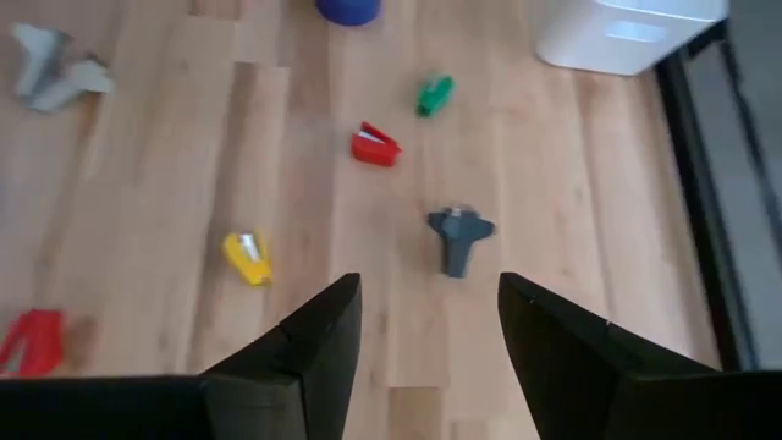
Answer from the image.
Sweeping upward from the bottom border of the picture, would the red stapler at (376,144) be reached before the yellow stapler at (247,258)?
A. yes B. no
B
To set a block down between the yellow stapler at (247,258) and the green stapler at (434,93) in the image, which side of the yellow stapler at (247,258) should it go on, left or right?
A. right B. left
A
If the image is rotated 180 degrees, which side of the red stapler at (376,144) does the yellow stapler at (247,258) end up on: left or right?
A. right B. left
A
